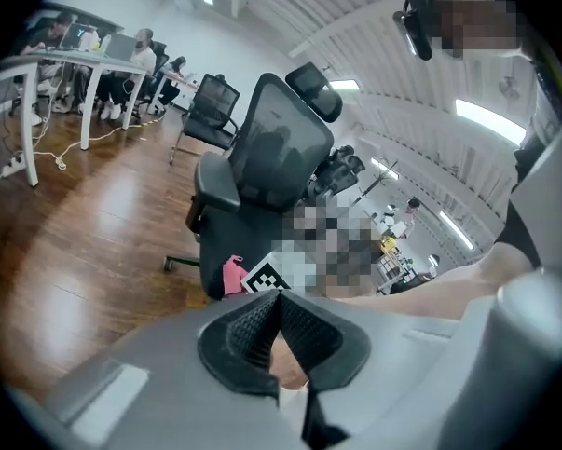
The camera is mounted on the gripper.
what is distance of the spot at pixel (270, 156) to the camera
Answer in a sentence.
The depth is 0.552 m.
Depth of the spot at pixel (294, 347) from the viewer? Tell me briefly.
Roughly 0.084 m from the viewpoint.
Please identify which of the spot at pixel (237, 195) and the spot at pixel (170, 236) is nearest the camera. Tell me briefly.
The spot at pixel (237, 195), by the look of it.
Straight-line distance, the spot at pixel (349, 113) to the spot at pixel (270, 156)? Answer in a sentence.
The distance is about 4.499 m.
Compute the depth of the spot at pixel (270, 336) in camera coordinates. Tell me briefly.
Roughly 0.092 m from the viewpoint.
